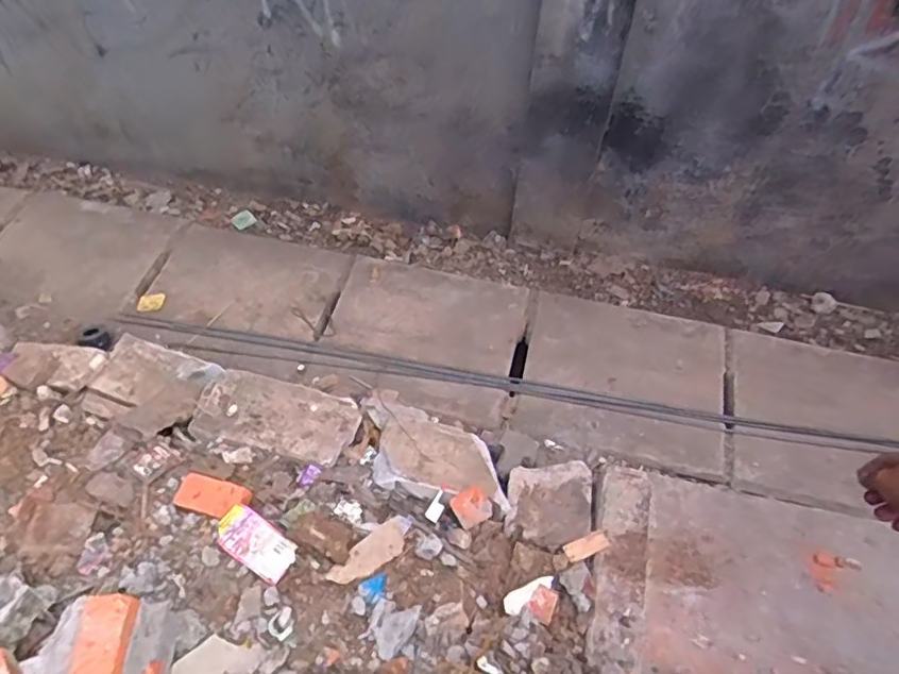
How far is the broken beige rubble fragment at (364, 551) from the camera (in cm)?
142.0
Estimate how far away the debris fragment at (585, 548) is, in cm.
145.5
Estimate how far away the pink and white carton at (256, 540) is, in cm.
139.6
